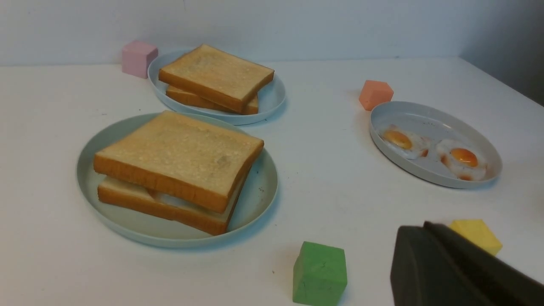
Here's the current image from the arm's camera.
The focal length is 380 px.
does pixel (212, 127) sit closer to the lens than pixel (75, 32) does -> Yes
What's the camera's distance to pixel (231, 163)? Tell me briefly. -> Estimated at 35 cm.
What's the camera depth reading for pixel (36, 272)? Tell me briefly. -> About 28 cm.
Distance of pixel (341, 179) from the lens? Tell me briefly. -> About 46 cm from the camera.
dist pixel (361, 158) to pixel (341, 179)? Tell me briefly. -> I'd say 6 cm.
